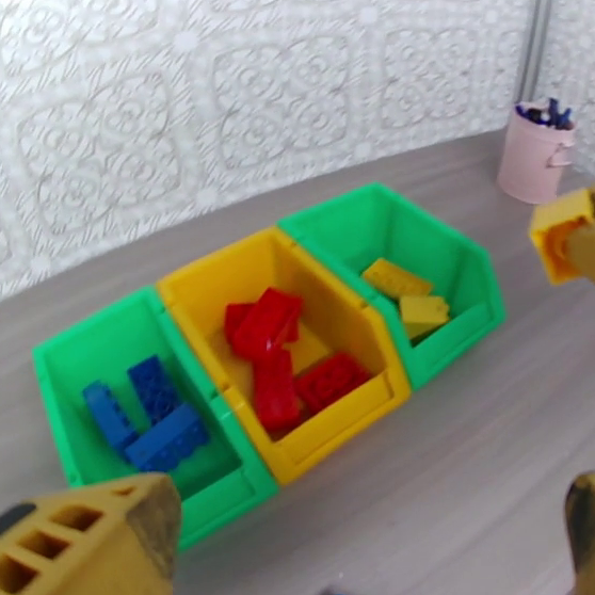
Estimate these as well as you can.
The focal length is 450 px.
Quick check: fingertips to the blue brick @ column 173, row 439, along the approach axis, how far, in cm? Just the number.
14.5
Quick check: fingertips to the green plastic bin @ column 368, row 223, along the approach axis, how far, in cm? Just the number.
37.8
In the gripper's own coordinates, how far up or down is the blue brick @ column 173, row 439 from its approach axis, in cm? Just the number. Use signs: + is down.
13.8
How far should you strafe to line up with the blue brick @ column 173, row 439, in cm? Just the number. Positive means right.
-13.5
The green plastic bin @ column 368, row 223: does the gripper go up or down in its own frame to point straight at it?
down
